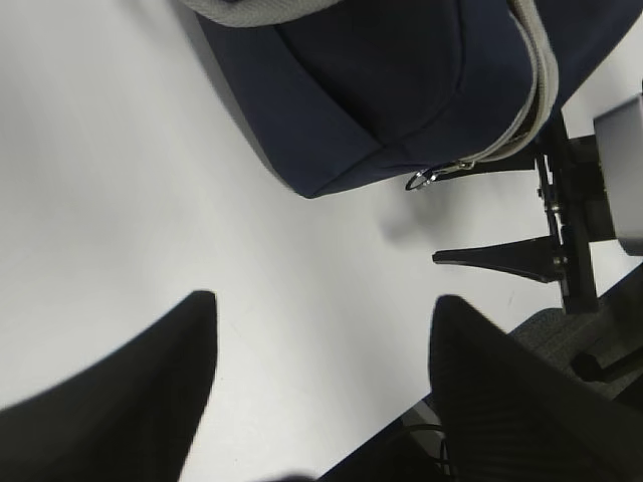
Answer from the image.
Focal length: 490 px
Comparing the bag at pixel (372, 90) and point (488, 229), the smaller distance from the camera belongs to the bag at pixel (372, 90).
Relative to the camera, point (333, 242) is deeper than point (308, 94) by 10 centimeters.
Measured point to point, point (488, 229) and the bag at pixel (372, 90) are 21 centimeters apart.
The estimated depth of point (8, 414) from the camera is 7 centimeters.
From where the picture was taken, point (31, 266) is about 28 centimeters away.
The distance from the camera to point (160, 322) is 10 centimeters.
